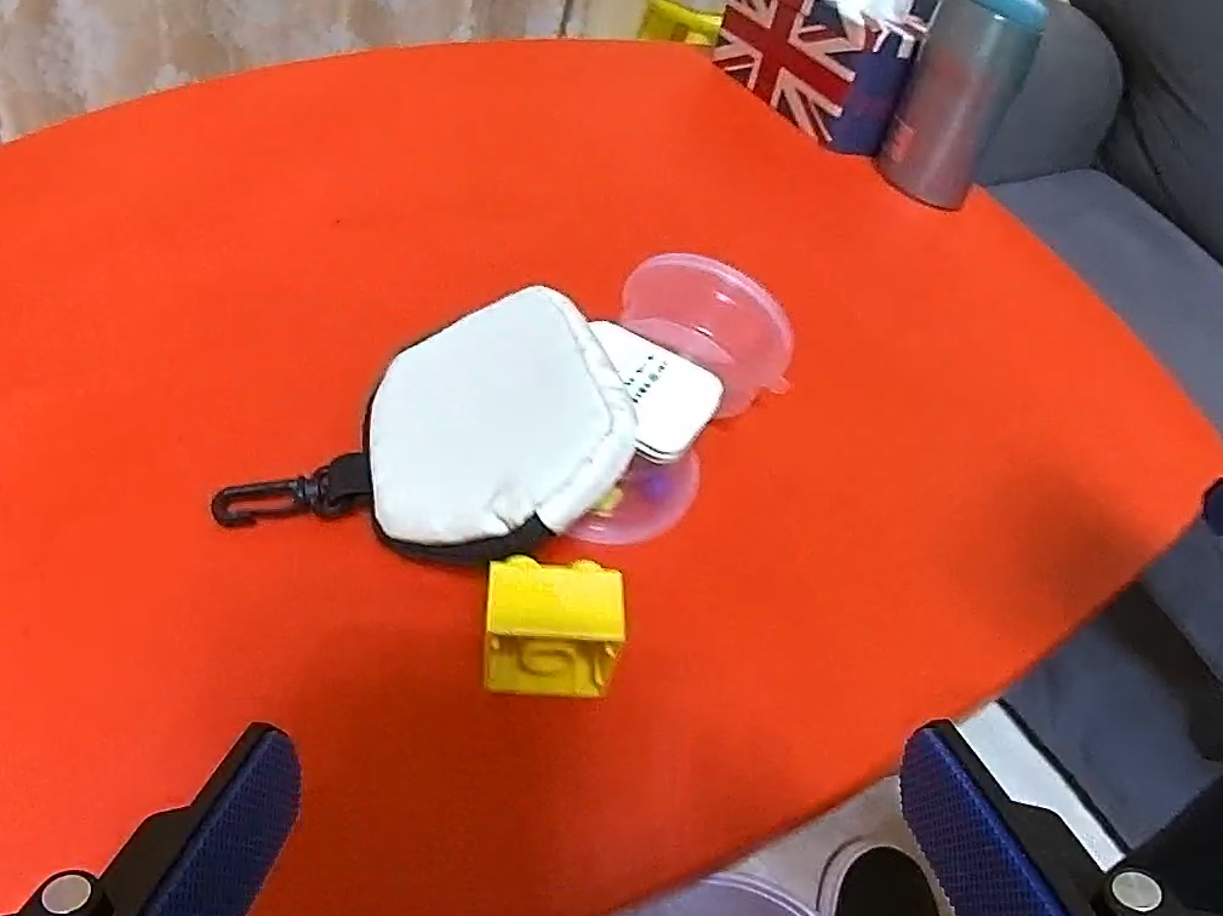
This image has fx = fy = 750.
the white box at pixel (x=667, y=389) camera range (inches):
8.7
depth order the white pouch vs the yellow block - farther:
white pouch
the tissue box at pixel (x=818, y=50) ↔ the red table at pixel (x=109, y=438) distance (inches):
18.2
the yellow block grasp width (inches):
1.2
